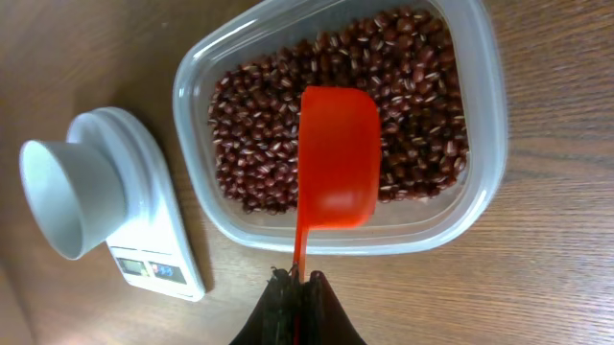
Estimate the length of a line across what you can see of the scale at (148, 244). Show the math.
Physical span ≈ 22.3 cm
Edge pixels: (99, 108), (173, 296)
Span in pixels = √((173 − 99)² + (296 − 108)²) = 202 px
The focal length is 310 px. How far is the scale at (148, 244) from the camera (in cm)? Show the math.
Distance from the camera = focal length × physical span / span in pixels = 310 × 22.3 / 202 = 34.2 cm
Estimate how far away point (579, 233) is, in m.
0.155
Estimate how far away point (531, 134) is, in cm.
15.6
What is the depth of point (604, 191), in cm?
14.6
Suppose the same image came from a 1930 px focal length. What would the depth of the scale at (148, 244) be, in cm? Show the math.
Distance from the camera = focal length × physical span / span in pixels = 1930 × 22.3 / 202 = 213.1 cm
